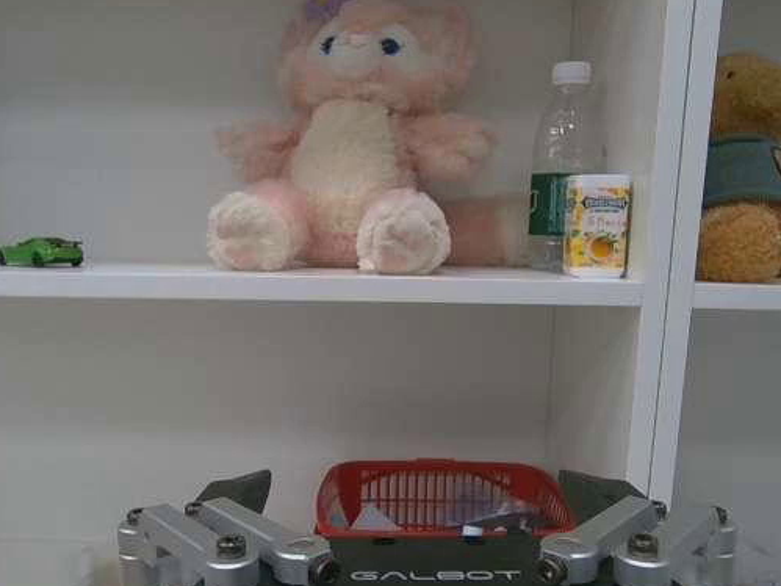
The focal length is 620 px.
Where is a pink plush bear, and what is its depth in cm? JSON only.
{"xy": [370, 72], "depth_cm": 54.7}
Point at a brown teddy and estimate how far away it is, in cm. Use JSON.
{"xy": [763, 184], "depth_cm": 54.9}
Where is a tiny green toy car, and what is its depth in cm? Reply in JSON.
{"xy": [35, 253], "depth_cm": 50.8}
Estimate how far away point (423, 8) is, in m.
0.58
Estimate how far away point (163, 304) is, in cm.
70.4
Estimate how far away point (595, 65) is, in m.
0.57
